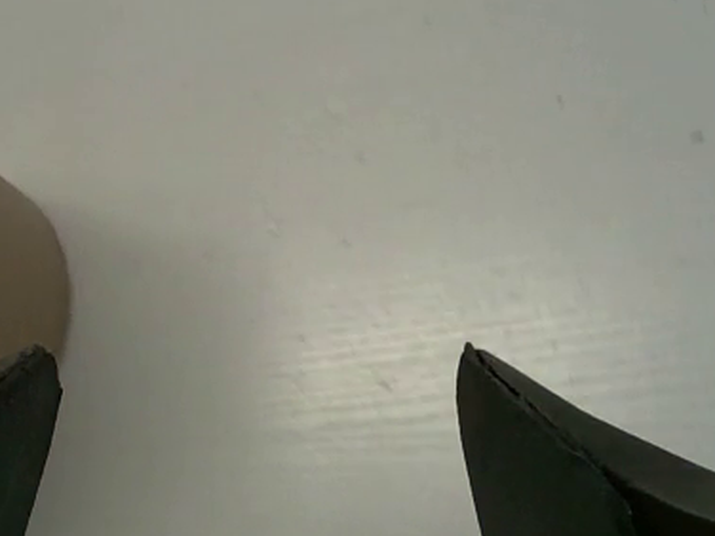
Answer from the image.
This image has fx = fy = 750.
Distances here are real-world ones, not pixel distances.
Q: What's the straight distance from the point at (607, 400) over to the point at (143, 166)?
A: 22.4 cm
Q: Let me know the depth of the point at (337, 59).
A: 33.9 cm
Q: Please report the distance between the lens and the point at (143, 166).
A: 34.5 cm
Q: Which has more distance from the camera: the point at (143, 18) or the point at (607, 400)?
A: the point at (143, 18)
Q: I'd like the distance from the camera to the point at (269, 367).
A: 29.9 cm
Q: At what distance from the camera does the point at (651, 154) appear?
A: 29.4 cm
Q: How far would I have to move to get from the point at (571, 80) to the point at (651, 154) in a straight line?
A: 4.5 cm
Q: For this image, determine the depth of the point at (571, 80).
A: 31.1 cm
